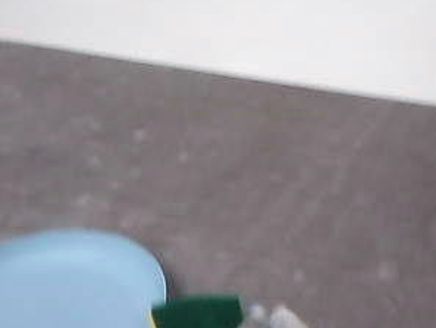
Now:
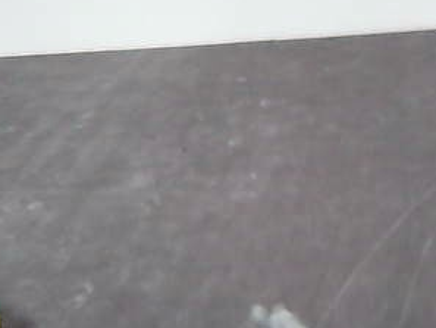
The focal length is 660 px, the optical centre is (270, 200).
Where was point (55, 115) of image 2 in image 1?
[313, 169]
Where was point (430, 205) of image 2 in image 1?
out of view
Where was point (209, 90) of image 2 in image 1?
out of view
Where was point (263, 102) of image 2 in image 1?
out of view
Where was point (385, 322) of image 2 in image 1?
out of view
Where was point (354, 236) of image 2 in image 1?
out of view
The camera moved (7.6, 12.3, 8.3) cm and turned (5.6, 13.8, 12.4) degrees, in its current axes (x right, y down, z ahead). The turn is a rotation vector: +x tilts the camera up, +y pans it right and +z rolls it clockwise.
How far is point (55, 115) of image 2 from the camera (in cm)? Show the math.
Match in image 1: (313, 169)
Lens distortion: small
Corrected for the turn = (313, 169) rotated by (-5.6, -13.8, -12.4) degrees = (153, 242)
Parallax in y = 242 - 115 = 127 px
Pixels from centre = 242 - 200 = 42 px
Depth = (focal length * move down - pixels from centre * move ahead) / parallax = (660 * 12.3 - 42 * 8.3) / 127 = (8118 - 348.6) / 127 = 7769.4 / 127 = 61.2 cm
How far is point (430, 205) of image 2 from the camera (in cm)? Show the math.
Match in image 1: out of view, so can't triangulate
Depth: about 41.7 cm
